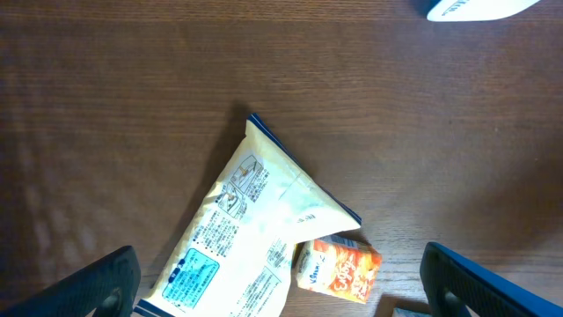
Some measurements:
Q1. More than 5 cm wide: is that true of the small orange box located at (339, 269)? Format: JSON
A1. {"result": true}

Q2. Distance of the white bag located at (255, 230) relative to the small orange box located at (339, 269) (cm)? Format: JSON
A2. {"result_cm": 9.3}

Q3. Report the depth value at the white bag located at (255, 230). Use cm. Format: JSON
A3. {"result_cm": 25.9}

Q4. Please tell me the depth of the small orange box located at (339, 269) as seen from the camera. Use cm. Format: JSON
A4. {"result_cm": 27.8}

